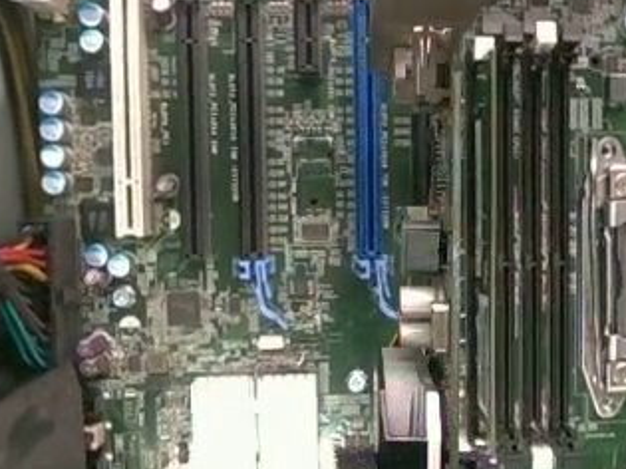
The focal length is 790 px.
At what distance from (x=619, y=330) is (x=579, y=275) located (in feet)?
0.084

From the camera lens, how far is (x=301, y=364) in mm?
284

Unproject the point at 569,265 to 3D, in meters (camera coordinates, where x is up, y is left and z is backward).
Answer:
(-0.011, -0.094, -0.279)

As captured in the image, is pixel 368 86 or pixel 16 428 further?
pixel 368 86

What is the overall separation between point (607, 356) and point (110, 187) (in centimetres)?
19.0

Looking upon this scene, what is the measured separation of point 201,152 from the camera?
0.279m

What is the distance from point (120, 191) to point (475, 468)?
172 millimetres

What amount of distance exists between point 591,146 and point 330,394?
131mm

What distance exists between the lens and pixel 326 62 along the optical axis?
280 mm

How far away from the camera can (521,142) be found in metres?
0.277

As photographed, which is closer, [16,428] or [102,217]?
[16,428]

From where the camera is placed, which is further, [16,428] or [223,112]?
[223,112]

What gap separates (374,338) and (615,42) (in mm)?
139

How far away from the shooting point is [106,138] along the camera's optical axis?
28.3 cm

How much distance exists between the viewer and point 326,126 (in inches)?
11.07

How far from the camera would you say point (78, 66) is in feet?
0.916

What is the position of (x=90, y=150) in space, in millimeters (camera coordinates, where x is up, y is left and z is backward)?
(30, 78, -283)

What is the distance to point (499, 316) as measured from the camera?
280 mm

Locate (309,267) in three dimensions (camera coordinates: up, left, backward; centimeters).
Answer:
(-1.2, 0.1, -28.4)

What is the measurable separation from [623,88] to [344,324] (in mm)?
131

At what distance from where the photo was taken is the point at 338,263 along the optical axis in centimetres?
28.4
